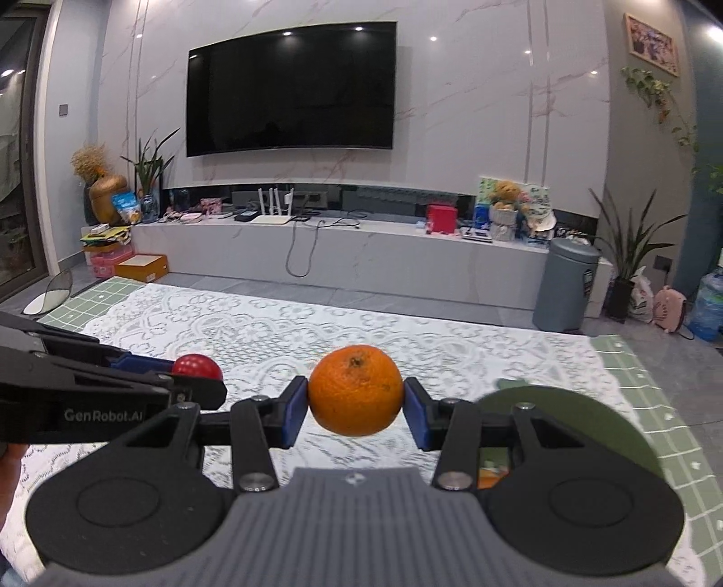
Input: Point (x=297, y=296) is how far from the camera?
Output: 163.7 cm.
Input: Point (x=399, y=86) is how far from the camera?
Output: 145.6 cm.
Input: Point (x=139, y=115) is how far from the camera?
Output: 172.6 cm.
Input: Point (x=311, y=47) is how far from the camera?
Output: 134.7 cm.
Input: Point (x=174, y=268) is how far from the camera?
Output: 185.2 cm.
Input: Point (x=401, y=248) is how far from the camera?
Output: 155.0 cm.
